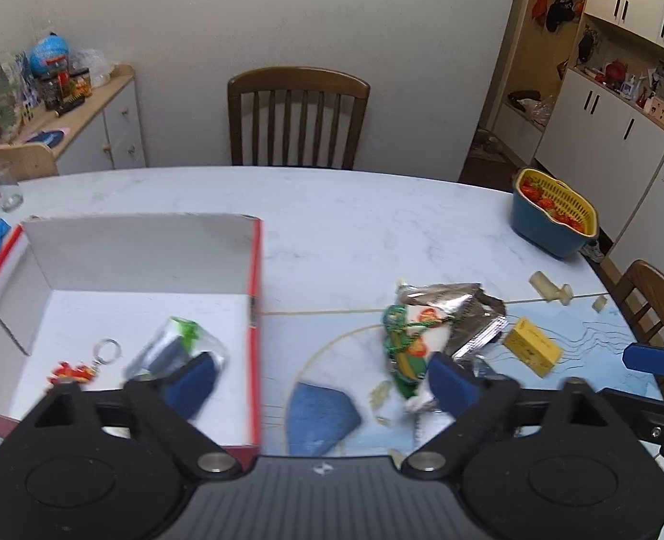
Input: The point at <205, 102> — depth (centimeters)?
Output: 105.8
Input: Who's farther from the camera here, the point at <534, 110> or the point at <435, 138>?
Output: point at <534, 110>
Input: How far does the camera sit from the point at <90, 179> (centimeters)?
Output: 51.7
